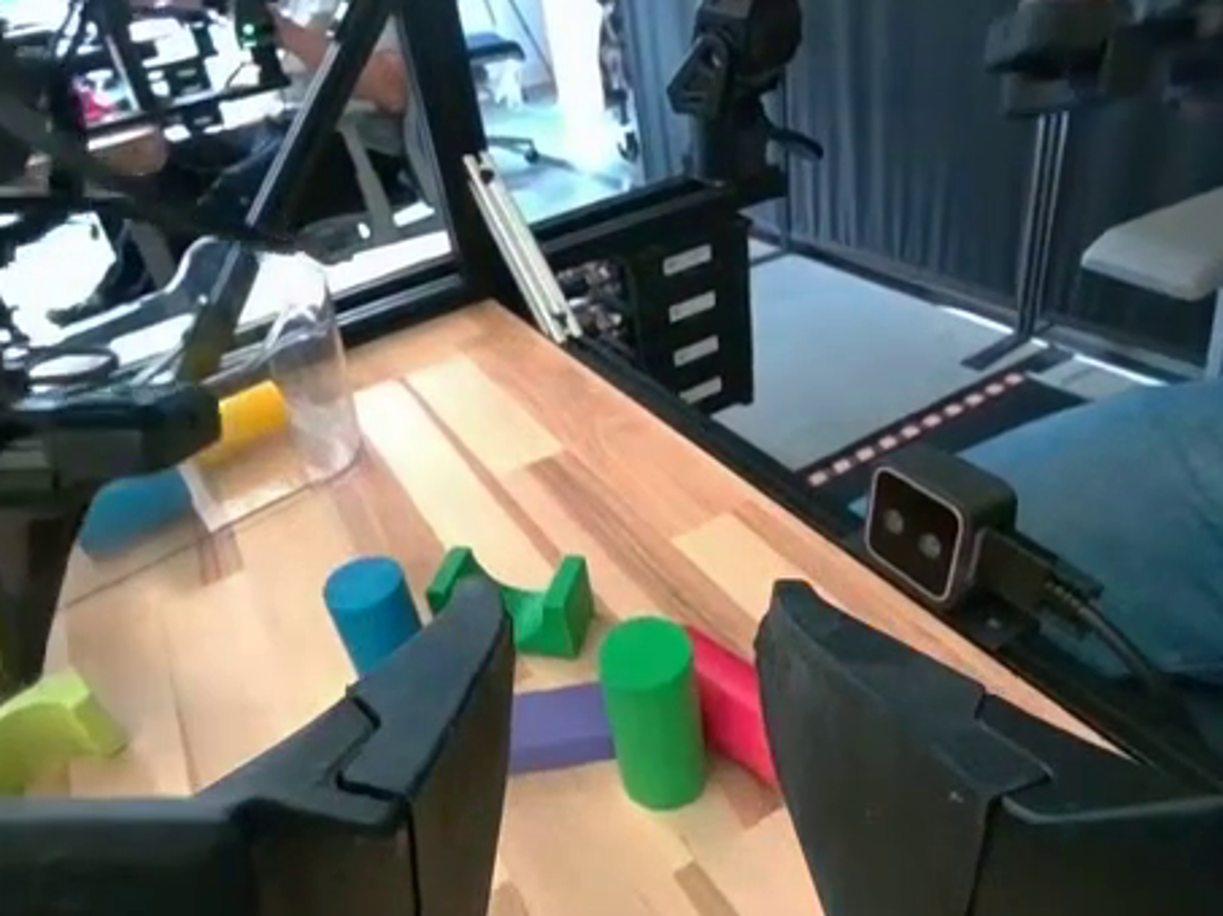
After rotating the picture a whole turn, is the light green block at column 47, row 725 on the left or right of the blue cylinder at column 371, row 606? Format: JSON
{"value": "left"}

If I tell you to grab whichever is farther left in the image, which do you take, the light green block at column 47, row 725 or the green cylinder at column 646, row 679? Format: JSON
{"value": "the light green block"}

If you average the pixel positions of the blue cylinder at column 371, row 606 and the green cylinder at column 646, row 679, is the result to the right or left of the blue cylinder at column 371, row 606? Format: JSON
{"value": "right"}

